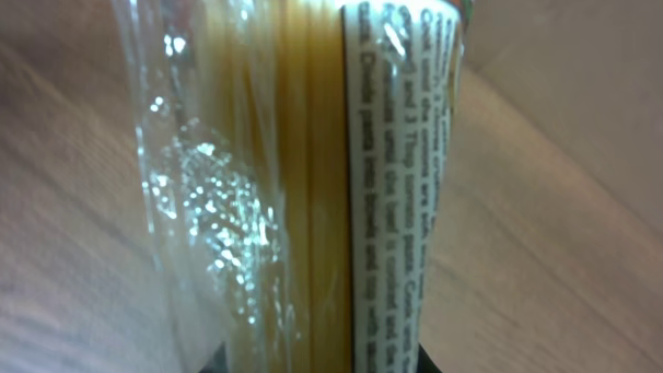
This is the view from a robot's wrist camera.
> In three-dimensional space, how far apart are the spot at column 458, row 62 and the spot at column 543, row 316?
A. 174 mm
B. 346 mm
C. 88 mm
B
> In this image, is the spot at column 109, row 365 over 200 mm away from the camera?
A. Yes
B. No
A
> Estimate how far the spot at column 120, row 123 lies from the spot at column 14, row 94 in the physical scene.
A. 158 mm
B. 101 mm
B
> Camera-to-spot at column 14, row 94 range?
A. 206 mm
B. 350 mm
B
> Between the spot at column 497, row 48 and the spot at column 549, row 85, what's the distance?
A. 83 mm
B. 151 mm
A
> distance camera the spot at column 458, row 62
A. 701 mm
B. 1011 mm
C. 486 mm
D. 337 mm
C
> please estimate depth for the spot at column 549, row 85
A. 456 mm
B. 954 mm
C. 1379 mm
D. 659 mm
A
